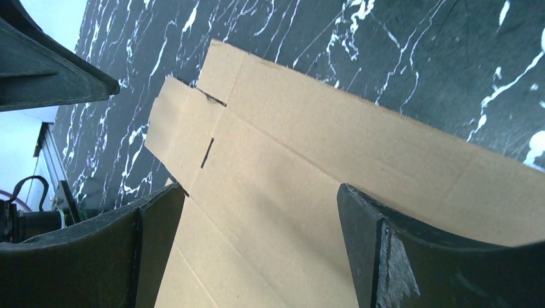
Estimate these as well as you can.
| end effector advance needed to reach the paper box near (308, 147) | 4 cm. |
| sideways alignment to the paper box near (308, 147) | Right: 3 cm. |
